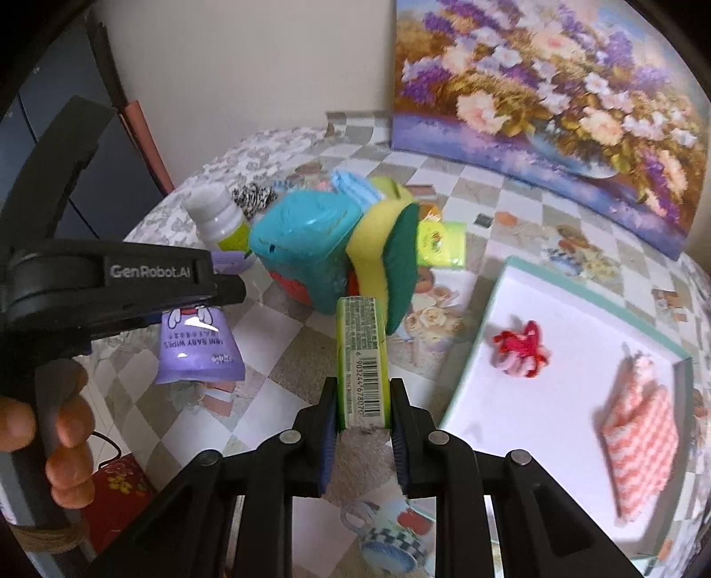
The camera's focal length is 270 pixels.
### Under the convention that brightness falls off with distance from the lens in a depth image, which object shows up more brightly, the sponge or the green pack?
the green pack

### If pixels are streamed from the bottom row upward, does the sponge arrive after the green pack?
yes

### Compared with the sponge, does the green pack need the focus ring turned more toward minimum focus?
yes

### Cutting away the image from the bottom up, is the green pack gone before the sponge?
yes

